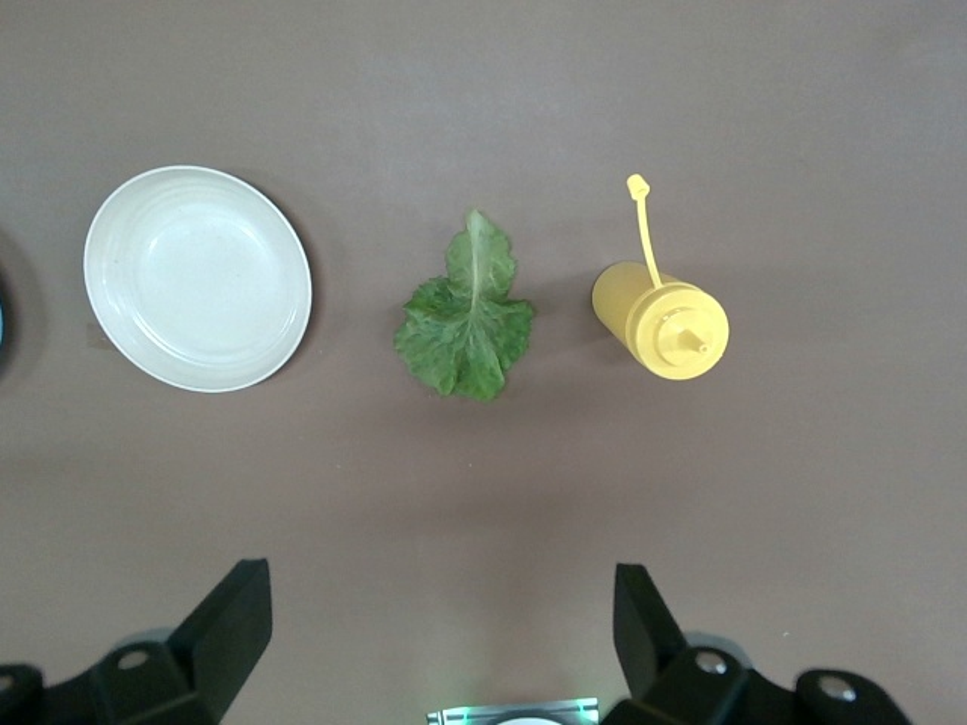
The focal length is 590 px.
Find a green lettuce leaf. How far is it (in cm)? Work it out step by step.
Position in the image: (467, 316)
Endpoints: (426, 386), (514, 258)
Size in pixels = sqrt((514 - 426)^2 + (386 - 258)^2) = 155 px
Physical size ≈ 14.4 cm
Distance = focal length * physical size / size in pixels = 590 * 14.4 / 155 = 54.8 cm
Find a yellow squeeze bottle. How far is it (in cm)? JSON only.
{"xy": [665, 319], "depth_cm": 37.3}
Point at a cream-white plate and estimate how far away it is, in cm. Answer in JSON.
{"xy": [197, 277], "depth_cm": 52.8}
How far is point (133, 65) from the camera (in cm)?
48.5
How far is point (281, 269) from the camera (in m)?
0.523
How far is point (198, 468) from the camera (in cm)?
58.5
